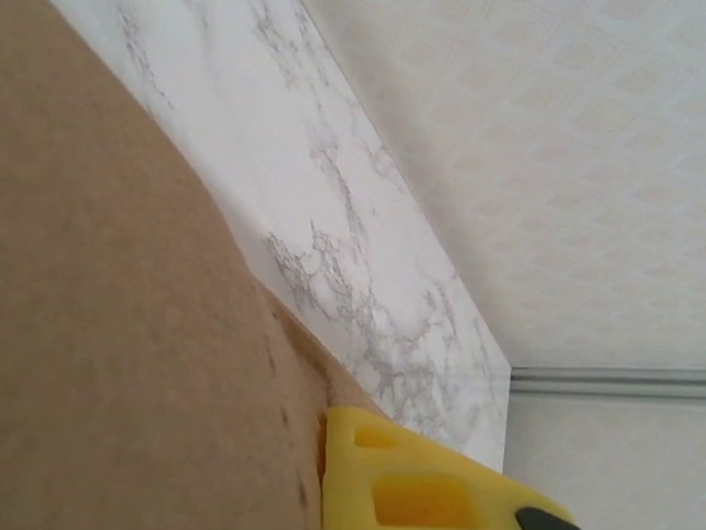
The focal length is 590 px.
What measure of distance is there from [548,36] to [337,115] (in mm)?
155

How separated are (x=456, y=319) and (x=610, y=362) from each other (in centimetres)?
29.3

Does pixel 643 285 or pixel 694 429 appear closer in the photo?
pixel 643 285

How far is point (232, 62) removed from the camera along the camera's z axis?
1.076 ft

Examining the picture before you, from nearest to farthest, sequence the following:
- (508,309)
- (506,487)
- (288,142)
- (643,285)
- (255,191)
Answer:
(506,487), (255,191), (288,142), (643,285), (508,309)

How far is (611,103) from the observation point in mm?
449

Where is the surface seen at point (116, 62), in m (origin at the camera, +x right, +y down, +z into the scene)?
(-0.106, -0.091, 0.255)

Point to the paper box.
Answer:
(29, 353)

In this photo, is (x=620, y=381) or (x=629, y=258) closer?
(x=629, y=258)

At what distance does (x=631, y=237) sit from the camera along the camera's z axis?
1.893 feet

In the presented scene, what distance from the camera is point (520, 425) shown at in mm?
853

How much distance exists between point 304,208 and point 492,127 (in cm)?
19.9

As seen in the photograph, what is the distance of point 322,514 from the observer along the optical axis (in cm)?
6.4

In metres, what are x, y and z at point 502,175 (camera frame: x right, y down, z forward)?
(0.134, -0.081, 0.543)

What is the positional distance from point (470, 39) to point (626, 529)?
618mm

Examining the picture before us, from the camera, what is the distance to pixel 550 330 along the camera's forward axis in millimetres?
767

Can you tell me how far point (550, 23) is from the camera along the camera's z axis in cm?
40.5

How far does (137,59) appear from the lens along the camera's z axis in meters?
0.266
